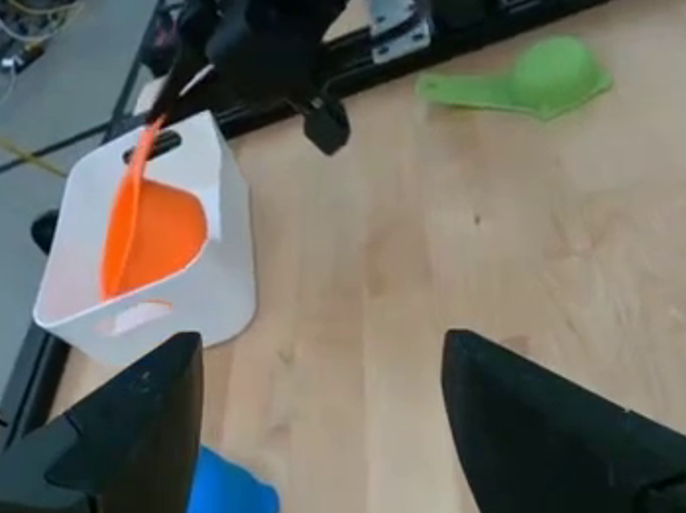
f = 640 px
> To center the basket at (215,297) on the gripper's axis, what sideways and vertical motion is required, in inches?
1.8 left; 4.6 down
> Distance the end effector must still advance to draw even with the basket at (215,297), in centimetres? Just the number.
29.0
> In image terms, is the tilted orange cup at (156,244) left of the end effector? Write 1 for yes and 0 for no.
1
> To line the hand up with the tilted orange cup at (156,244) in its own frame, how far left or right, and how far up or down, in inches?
3.6 left; 3.6 down
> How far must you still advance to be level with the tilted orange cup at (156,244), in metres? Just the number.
0.327
